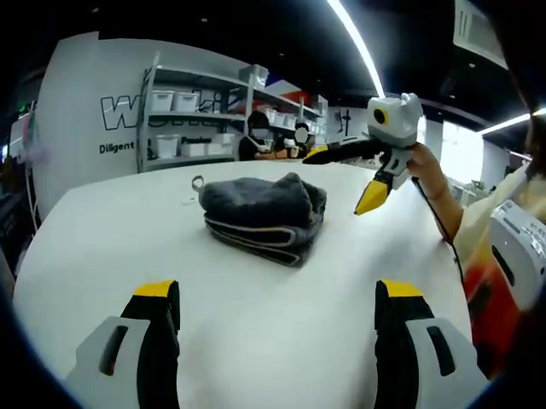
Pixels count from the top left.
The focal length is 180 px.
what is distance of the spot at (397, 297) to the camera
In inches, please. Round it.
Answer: 3 inches
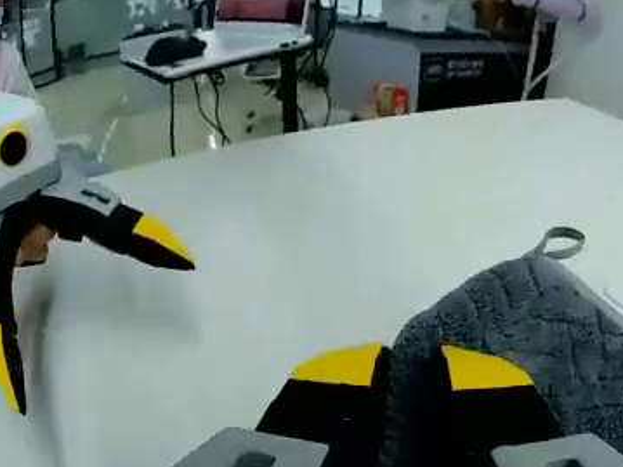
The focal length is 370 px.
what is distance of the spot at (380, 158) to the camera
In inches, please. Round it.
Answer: 18 inches
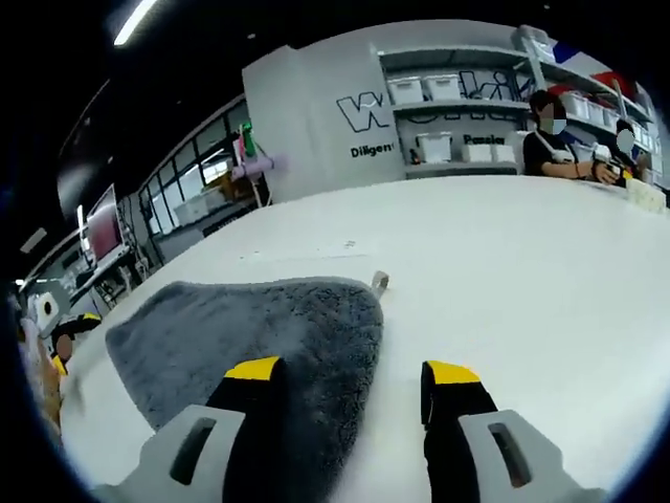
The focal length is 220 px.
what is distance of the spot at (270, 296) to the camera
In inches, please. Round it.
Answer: 7 inches
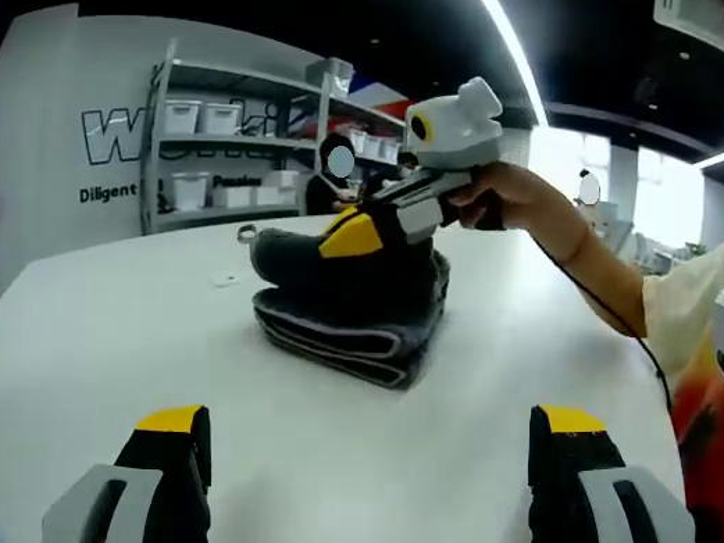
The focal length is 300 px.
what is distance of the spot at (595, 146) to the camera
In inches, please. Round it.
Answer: 166 inches
